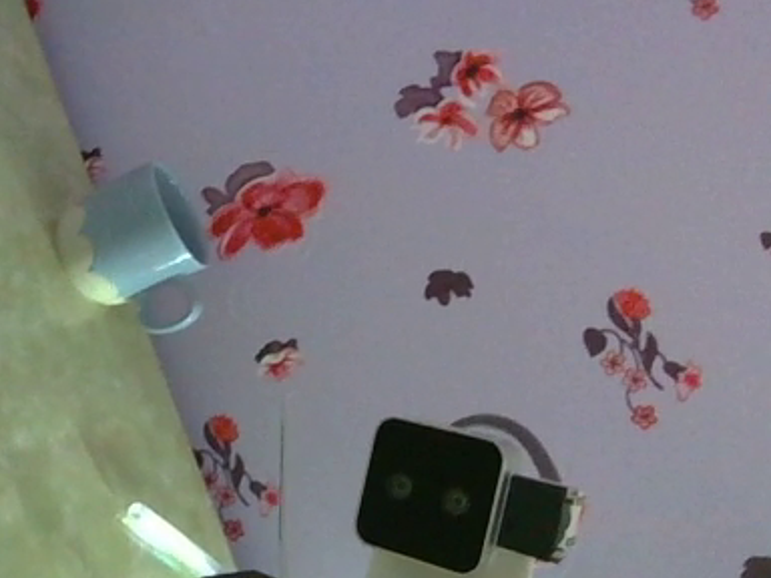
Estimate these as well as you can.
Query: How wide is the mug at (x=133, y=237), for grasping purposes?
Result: 4.4 inches
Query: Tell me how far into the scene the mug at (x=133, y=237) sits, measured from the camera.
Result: 22.8 inches
